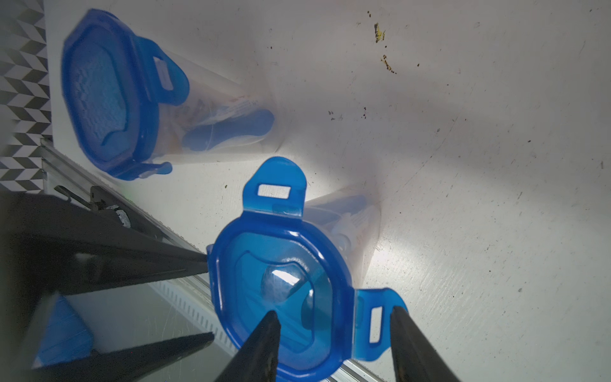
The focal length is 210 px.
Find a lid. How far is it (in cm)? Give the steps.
Position in the image: (115, 85)
Edges: (103, 170), (134, 33)
Apparent size = sqrt((134 - 103)^2 + (170 - 33)^2) = 140 px
Physical size ≈ 8.1 cm
Distance = focal length * physical size / apparent size = 210 * 8.1 / 140 = 12.2 cm
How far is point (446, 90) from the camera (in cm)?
18.6
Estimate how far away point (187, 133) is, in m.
0.146
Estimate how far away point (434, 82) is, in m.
0.188
